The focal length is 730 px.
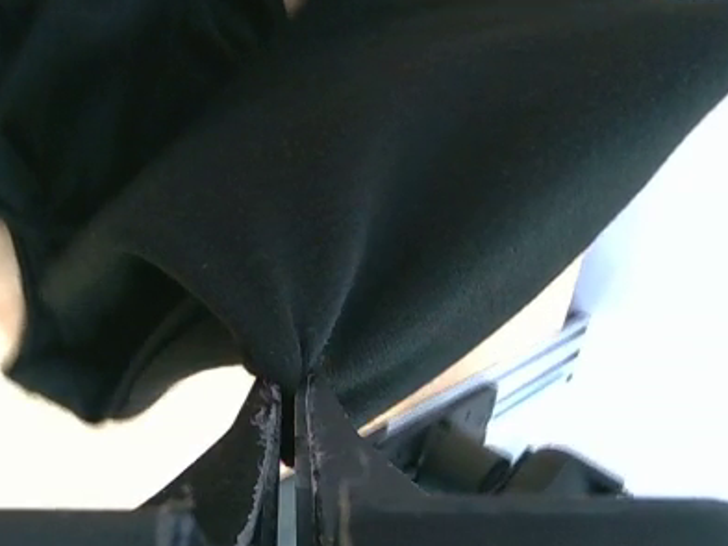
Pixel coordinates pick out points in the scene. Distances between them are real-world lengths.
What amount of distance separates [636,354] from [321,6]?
2.009 ft

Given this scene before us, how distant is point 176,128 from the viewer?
0.284 m

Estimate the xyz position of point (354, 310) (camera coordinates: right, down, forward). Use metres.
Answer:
(-0.002, 0.008, 0.162)

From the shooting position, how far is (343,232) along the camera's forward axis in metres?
0.170

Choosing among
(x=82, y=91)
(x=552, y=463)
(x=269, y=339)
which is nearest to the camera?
(x=269, y=339)

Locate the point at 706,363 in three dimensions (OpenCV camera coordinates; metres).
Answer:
(0.345, 0.092, 0.757)

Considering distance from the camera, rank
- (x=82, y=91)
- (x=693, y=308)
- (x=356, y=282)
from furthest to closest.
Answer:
(x=693, y=308)
(x=82, y=91)
(x=356, y=282)

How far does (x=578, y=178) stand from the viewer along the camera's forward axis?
192 mm

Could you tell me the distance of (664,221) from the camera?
0.752 meters

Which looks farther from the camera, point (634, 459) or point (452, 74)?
point (634, 459)

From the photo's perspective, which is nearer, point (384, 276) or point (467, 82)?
point (384, 276)

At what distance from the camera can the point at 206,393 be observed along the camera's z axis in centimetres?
37.4

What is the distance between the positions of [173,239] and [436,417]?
0.449m

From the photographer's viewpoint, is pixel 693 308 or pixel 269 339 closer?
pixel 269 339

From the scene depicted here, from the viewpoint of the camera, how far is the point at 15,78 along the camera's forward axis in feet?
0.764

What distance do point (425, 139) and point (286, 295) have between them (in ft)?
0.228

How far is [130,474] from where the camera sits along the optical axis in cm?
34.9

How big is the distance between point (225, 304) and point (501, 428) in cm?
62.5

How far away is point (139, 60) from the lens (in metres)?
0.266

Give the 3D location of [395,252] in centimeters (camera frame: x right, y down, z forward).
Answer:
(0.7, -0.5, 17.5)

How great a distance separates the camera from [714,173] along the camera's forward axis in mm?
714

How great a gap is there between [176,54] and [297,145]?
11.2 centimetres

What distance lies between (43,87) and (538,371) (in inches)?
24.19
